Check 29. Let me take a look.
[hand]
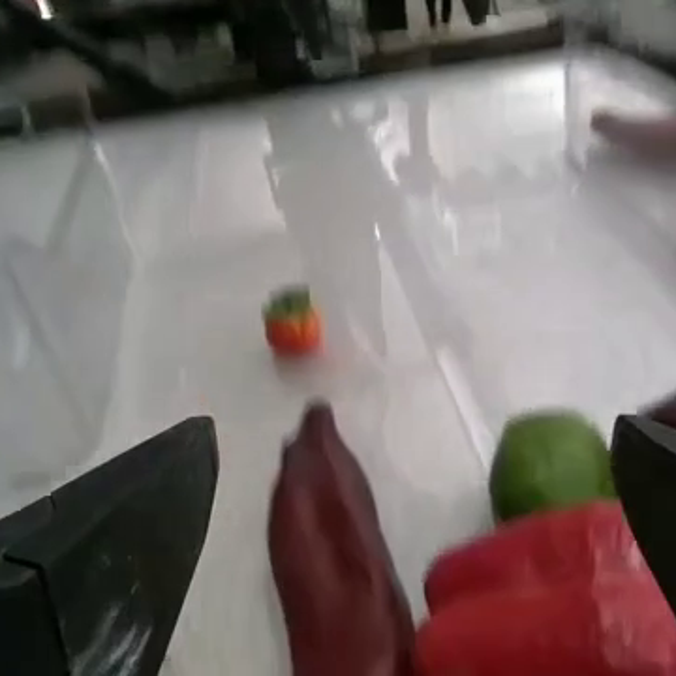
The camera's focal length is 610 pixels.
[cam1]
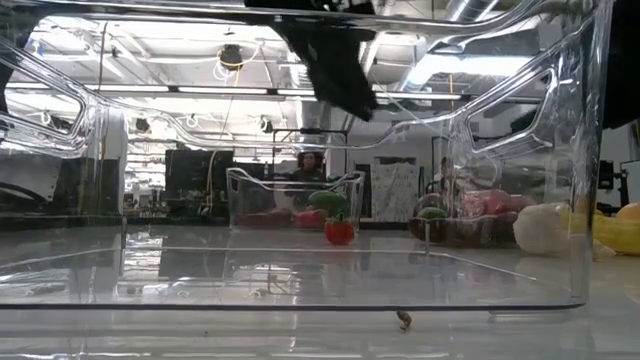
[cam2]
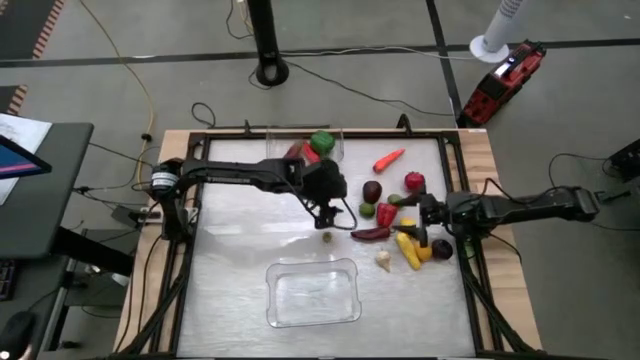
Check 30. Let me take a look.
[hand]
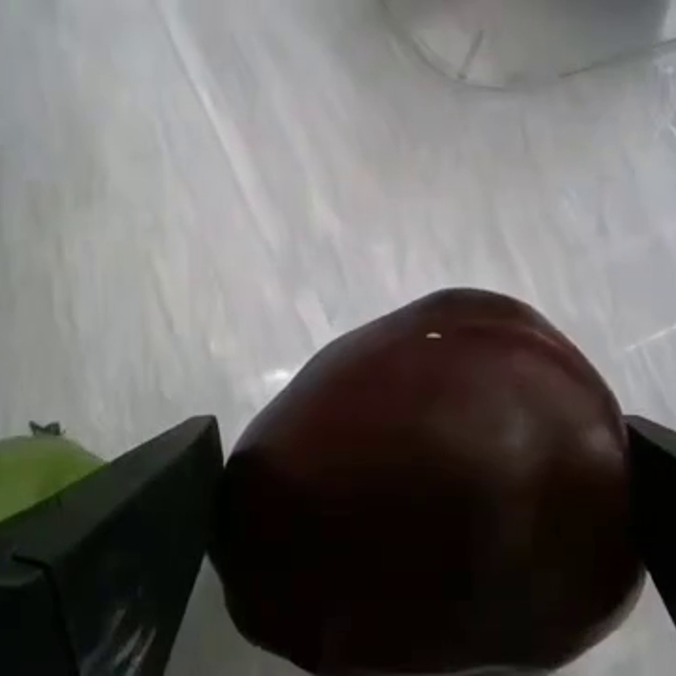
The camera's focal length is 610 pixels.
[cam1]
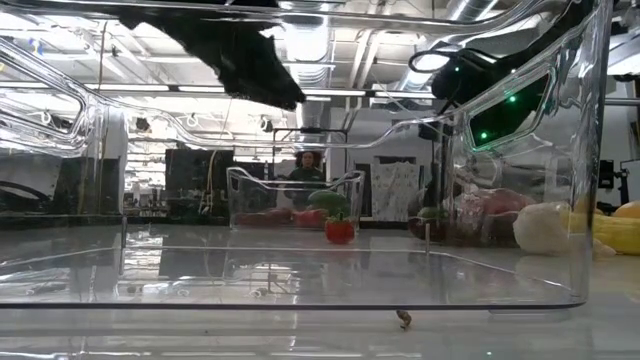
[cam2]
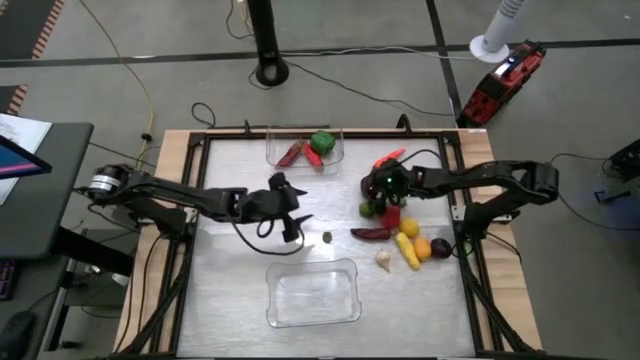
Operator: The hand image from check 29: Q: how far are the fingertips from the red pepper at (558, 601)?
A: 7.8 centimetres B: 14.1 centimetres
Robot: A
